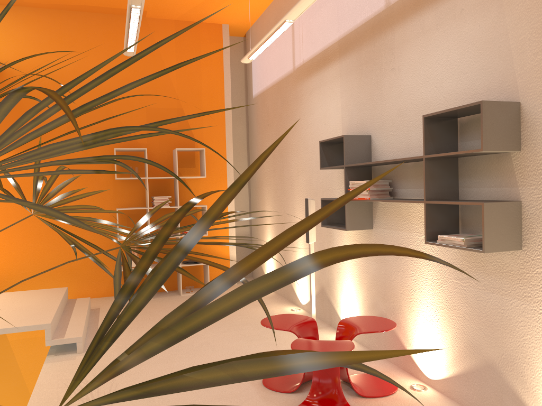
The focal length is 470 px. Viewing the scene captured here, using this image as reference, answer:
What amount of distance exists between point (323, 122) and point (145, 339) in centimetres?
426

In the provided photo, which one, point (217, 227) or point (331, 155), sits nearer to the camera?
point (331, 155)

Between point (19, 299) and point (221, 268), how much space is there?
467 centimetres

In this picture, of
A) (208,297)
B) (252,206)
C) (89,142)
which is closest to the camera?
(208,297)

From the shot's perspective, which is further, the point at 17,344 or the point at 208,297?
the point at 17,344

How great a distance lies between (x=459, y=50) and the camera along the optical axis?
2.90 meters

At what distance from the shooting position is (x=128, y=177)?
255 inches

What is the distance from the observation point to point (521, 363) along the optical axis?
2.55m

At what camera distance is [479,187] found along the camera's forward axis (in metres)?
2.79

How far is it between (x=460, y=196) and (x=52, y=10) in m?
5.72

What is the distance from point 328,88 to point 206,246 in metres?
3.22

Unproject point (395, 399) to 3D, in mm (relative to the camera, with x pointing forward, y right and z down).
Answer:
(3117, 828, 1306)

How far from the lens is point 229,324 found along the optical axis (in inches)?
195

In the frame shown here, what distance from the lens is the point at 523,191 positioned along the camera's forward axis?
98.0 inches

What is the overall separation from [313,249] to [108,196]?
3.21 metres

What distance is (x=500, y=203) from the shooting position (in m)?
2.46

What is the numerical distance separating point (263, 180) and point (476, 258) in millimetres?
4189

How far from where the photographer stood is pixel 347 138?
3848 mm

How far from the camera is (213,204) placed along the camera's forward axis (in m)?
0.80

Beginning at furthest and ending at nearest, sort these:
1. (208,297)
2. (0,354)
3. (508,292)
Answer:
(0,354), (508,292), (208,297)

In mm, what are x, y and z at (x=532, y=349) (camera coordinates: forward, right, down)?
(2477, 1378, 772)

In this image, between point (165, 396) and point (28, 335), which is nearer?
point (165, 396)

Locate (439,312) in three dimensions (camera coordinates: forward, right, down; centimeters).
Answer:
(317, 114, 74)
